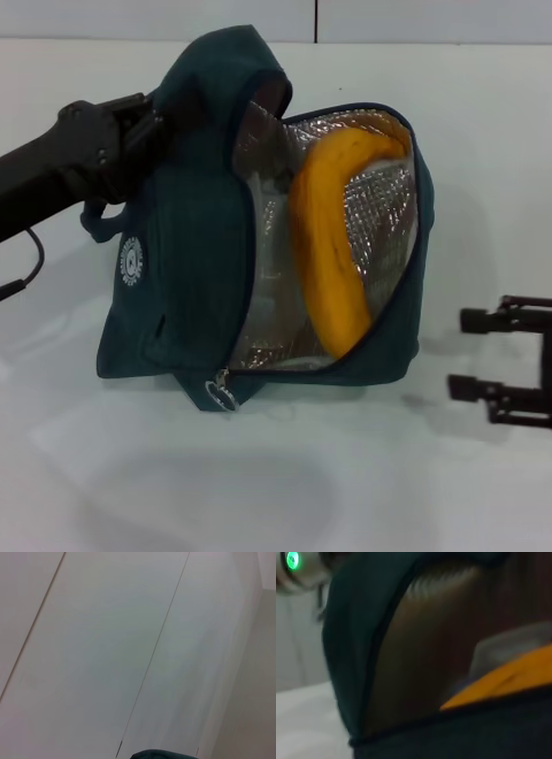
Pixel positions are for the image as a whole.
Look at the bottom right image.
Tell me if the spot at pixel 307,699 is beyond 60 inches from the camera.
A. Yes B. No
B.
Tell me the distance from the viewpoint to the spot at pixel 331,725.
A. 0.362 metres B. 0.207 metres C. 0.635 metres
C.
